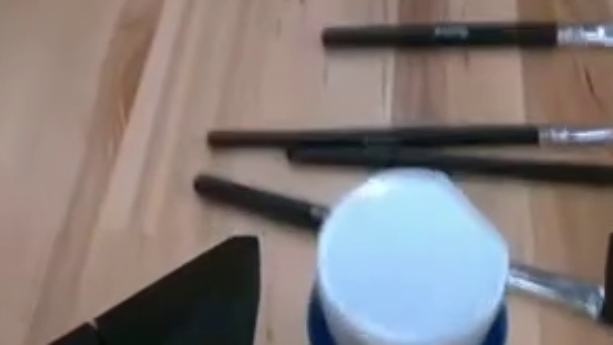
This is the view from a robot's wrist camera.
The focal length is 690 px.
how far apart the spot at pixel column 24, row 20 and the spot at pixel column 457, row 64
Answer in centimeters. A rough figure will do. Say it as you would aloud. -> Sixteen centimetres.
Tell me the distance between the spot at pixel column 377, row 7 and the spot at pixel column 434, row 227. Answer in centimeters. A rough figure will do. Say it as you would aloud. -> Seventeen centimetres.
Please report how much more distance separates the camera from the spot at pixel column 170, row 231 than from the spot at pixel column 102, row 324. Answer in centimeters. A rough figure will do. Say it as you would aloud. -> Fourteen centimetres.
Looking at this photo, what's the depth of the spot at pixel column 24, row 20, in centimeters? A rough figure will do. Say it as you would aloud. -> Twenty-seven centimetres.
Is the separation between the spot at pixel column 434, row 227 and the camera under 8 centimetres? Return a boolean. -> False
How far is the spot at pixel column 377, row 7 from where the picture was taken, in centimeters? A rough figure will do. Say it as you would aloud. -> Twenty-five centimetres.
